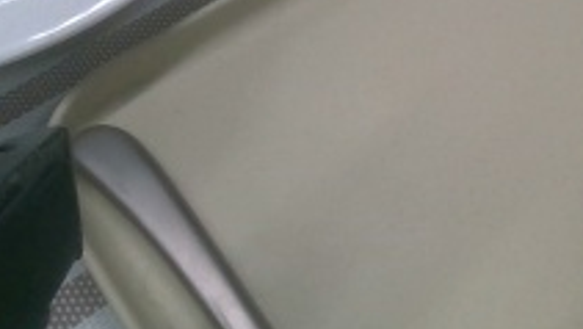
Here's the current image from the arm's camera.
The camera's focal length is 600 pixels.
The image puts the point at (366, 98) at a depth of nineteen centimetres.
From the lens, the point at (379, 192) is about seventeen centimetres away.
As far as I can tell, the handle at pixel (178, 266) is sixteen centimetres from the camera.
